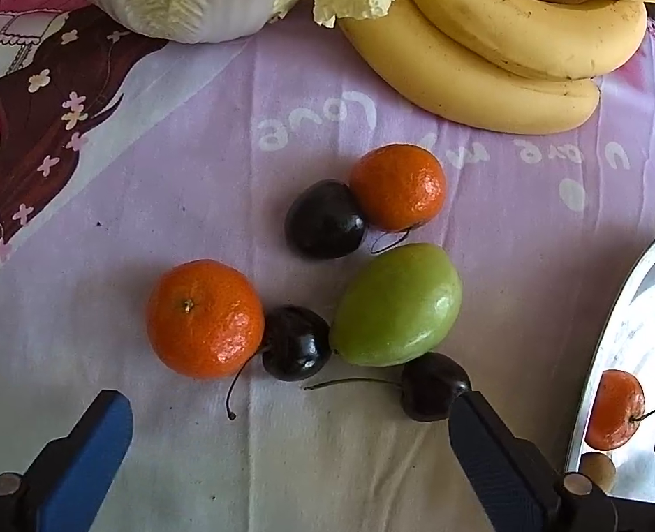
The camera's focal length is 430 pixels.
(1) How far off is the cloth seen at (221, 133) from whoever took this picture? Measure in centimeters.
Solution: That's 17.1 centimeters.
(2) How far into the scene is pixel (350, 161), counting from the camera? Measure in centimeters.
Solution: The camera is 17.7 centimeters from pixel (350, 161).
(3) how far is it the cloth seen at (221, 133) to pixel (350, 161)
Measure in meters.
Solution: Looks like 0.056 meters.
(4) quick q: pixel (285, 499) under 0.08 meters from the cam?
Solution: No
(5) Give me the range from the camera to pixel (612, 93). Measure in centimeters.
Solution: The depth is 22.3 centimeters.
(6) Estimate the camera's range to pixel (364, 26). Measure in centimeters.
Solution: Somewhere near 15.8 centimeters.
